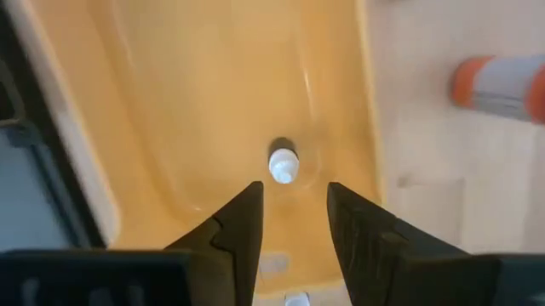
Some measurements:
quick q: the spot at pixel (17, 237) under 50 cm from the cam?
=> yep
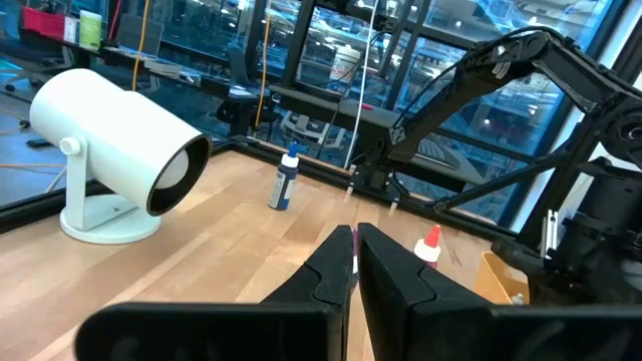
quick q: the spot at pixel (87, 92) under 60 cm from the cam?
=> yep
